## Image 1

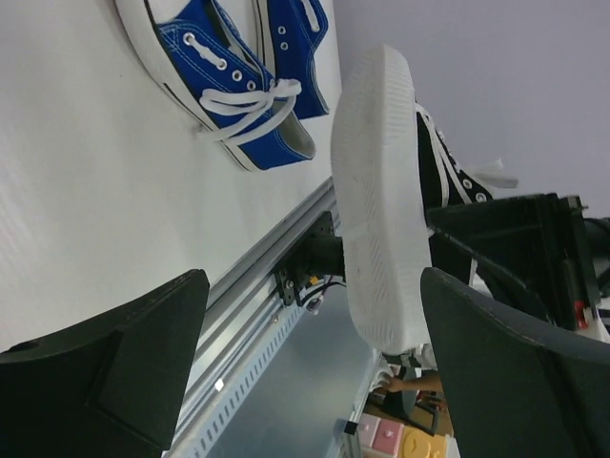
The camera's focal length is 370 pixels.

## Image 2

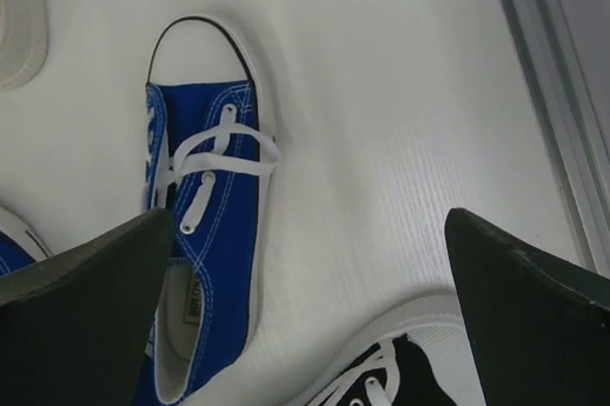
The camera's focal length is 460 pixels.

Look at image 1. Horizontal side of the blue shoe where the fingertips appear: right
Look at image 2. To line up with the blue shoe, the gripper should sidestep left.
